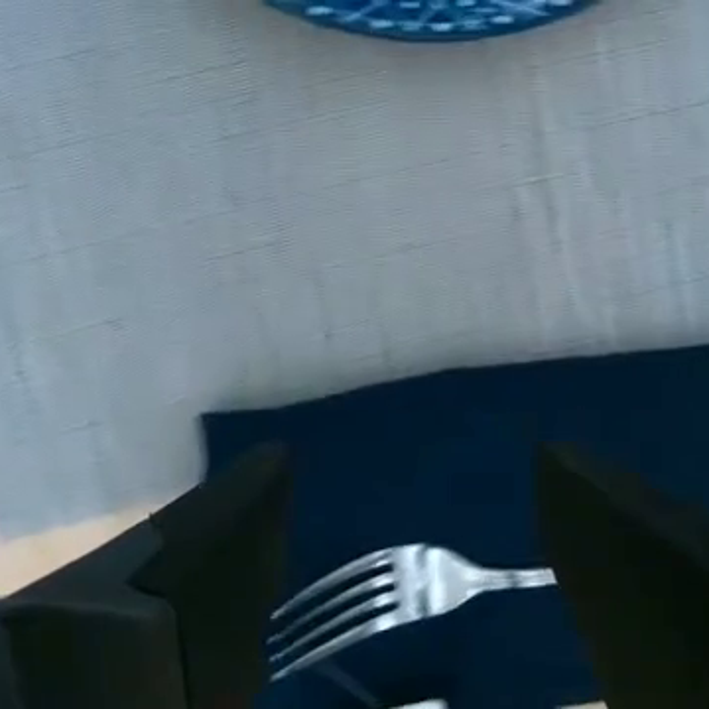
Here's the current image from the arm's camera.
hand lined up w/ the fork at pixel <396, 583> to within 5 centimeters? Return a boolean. False
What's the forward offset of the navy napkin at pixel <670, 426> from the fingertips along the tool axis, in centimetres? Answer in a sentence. Counting only the direction the gripper points, the navy napkin at pixel <670, 426> is ahead of the jaw tips by 9.7 centimeters.
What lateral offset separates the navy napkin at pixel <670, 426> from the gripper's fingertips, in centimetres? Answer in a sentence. Measured sideways from the fingers, the position of the navy napkin at pixel <670, 426> is 9.3 centimeters right.
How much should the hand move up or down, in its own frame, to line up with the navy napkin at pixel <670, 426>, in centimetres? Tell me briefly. Move the gripper 3.8 centimeters down.
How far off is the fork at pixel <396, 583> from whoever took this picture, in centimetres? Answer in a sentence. From the viewpoint of this photo, the fork at pixel <396, 583> is 21.2 centimeters away.
